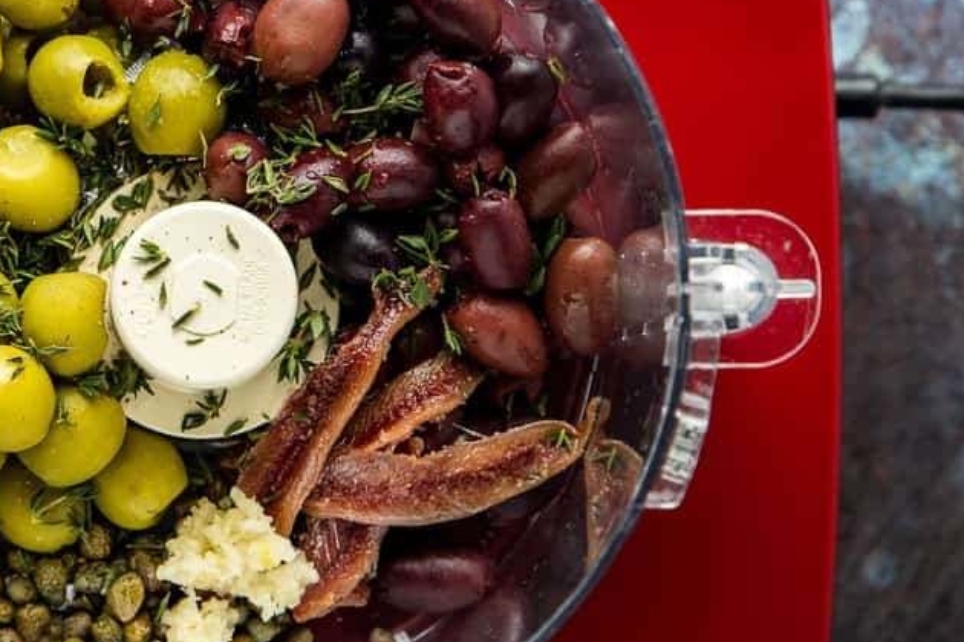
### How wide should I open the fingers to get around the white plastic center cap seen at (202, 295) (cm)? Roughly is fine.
Best guess: 4 centimetres.

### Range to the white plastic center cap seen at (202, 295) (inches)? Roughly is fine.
The depth is 17 inches.

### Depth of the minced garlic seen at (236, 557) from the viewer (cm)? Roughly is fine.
Approximately 42 centimetres.

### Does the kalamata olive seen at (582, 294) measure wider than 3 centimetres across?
no

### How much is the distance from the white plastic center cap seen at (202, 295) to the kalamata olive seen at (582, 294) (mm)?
It's about 74 millimetres.

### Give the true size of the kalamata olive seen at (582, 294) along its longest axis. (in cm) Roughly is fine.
2 centimetres.

